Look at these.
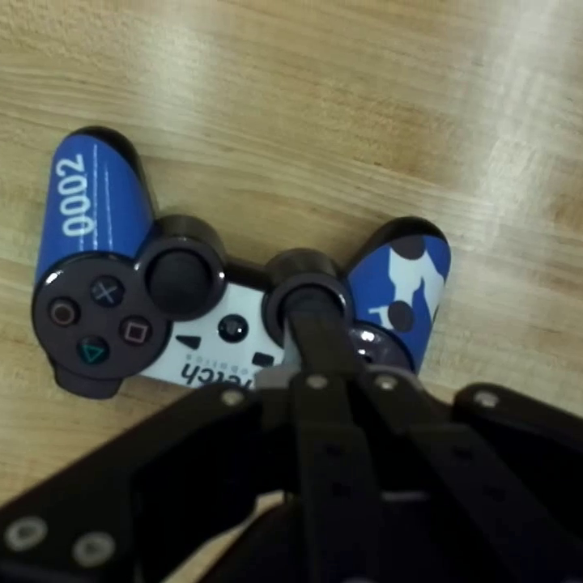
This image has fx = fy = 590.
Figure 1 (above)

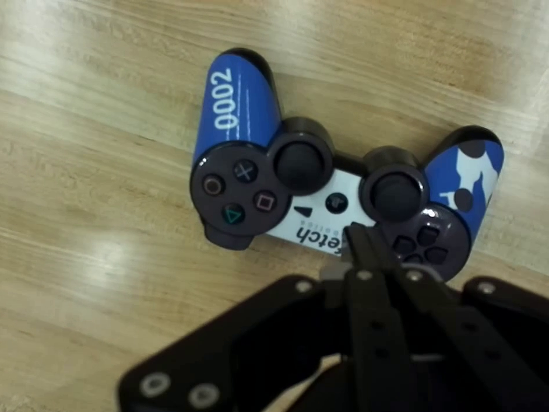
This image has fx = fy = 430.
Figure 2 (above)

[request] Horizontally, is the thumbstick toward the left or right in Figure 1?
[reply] Left
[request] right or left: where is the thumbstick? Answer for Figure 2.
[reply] Right
